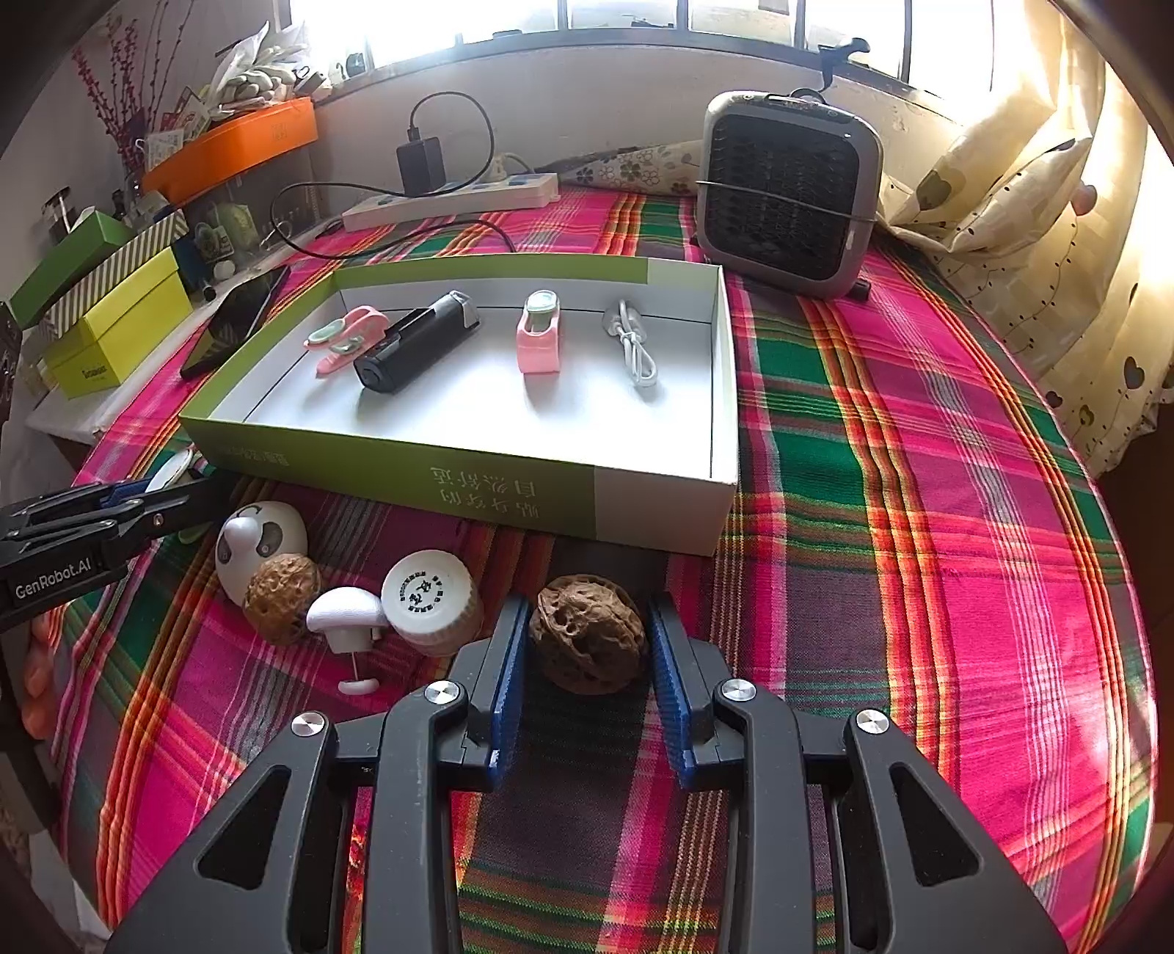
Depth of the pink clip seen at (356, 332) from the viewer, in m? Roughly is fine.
0.21 m

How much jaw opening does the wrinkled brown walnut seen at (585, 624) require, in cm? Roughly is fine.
3 cm

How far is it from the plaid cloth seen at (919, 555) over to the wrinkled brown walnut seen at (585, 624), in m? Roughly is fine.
0.13 m

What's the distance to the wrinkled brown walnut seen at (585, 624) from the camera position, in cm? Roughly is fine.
10 cm

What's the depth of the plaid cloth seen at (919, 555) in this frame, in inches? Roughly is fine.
5 in

